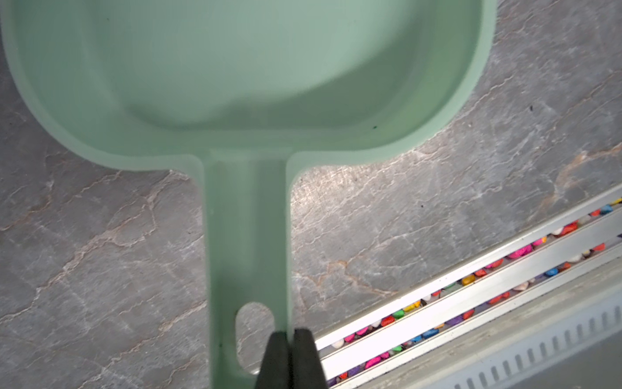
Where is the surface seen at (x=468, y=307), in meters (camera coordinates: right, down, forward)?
(0.121, 0.082, 0.249)

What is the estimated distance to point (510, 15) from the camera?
176mm

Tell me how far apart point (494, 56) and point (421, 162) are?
6.9cm

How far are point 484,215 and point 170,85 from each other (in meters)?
0.213

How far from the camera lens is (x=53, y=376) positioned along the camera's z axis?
19.9 cm

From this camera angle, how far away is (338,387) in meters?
0.253

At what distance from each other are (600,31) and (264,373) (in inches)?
9.97

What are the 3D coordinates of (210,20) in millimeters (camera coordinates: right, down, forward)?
(-45, -73, 126)

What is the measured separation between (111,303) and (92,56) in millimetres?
149

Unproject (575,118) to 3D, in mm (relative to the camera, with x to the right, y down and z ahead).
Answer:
(169, -47, 206)

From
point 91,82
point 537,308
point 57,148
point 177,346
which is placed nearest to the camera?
point 91,82

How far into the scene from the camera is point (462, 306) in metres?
0.248

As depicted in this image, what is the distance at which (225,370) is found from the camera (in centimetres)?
9.9

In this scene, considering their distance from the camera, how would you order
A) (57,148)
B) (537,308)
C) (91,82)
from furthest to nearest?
(537,308) → (57,148) → (91,82)

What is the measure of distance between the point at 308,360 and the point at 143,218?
0.144 m

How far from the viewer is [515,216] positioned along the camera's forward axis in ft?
0.735

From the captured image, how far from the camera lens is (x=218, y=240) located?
89mm

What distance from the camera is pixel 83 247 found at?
173mm

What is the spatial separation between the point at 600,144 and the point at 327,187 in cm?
18.7

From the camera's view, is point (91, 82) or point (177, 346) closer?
point (91, 82)

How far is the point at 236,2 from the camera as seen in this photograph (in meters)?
0.126

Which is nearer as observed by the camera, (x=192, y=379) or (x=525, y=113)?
(x=525, y=113)

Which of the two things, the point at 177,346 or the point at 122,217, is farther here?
the point at 177,346
